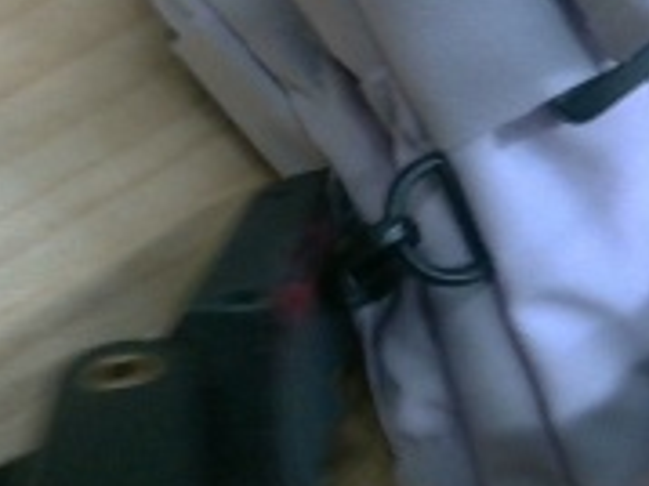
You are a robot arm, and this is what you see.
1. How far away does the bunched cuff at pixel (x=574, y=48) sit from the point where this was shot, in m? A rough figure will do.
The bunched cuff at pixel (x=574, y=48) sits 0.08 m from the camera.
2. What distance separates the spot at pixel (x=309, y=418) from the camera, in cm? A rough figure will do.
The z-distance from the camera to the spot at pixel (x=309, y=418) is 8 cm.
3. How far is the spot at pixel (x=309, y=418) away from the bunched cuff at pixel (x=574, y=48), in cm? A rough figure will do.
The vector from the spot at pixel (x=309, y=418) to the bunched cuff at pixel (x=574, y=48) has a length of 5 cm.
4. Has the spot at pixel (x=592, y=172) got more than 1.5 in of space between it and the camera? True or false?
true
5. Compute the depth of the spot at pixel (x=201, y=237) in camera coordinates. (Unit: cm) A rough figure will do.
From the viewpoint of this photo, the spot at pixel (x=201, y=237) is 11 cm away.
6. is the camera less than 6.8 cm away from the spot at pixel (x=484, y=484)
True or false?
false
